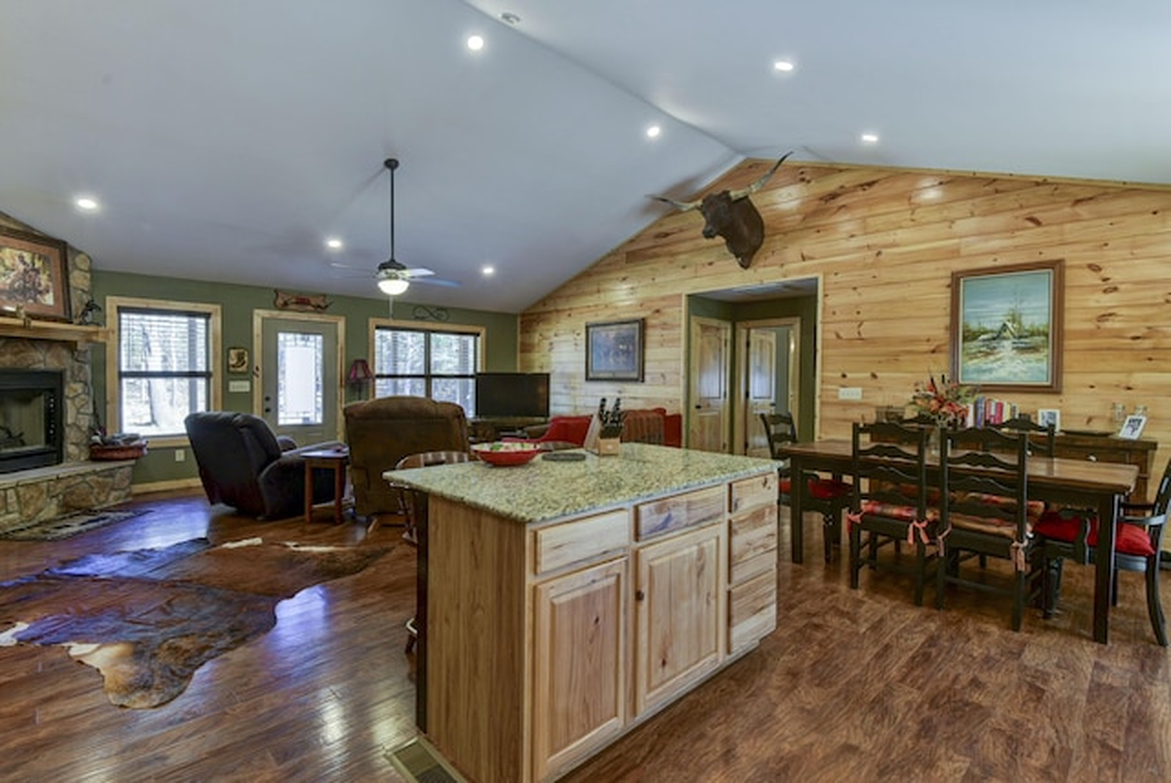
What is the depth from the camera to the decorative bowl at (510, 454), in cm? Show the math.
Edges: (472, 451), (541, 451)
Physical size parallel to the image plane ≈ 28.1 cm
Size in pixels = 541 - 472 = 69 px
Focal length ≈ 580 px
Distance from the camera = focal length * physical size / size in pixels = 580 * 28.1 / 69 = 236.2 cm
